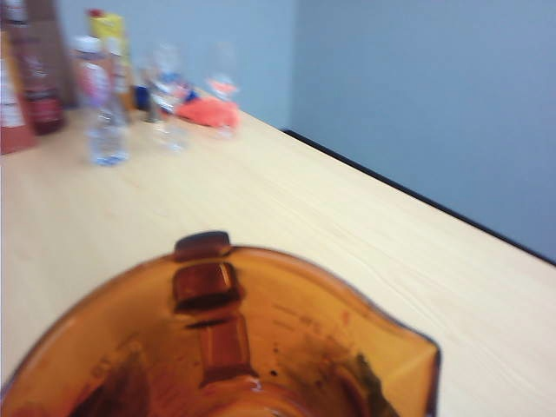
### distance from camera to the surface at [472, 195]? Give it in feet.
About 5.9ft.

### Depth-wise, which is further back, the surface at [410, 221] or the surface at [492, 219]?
The surface at [492, 219].

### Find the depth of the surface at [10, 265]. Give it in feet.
About 1.8ft.

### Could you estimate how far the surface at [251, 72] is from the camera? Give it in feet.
About 8.0ft.

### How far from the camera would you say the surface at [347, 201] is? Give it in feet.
About 2.3ft.

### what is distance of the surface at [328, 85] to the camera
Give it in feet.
About 7.8ft.

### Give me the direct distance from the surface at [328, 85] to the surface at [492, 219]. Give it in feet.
About 3.9ft.

